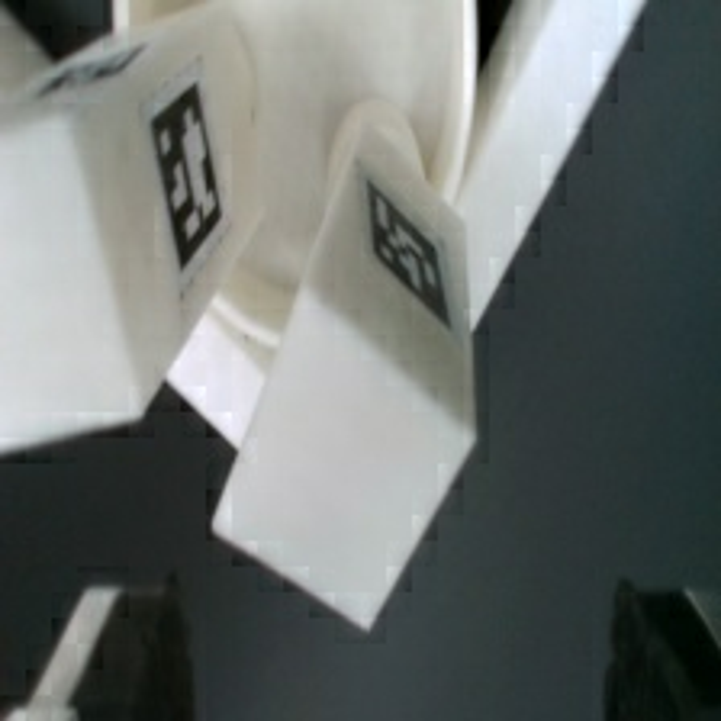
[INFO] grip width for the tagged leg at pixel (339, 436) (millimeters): 36
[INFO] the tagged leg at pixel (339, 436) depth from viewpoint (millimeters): 89
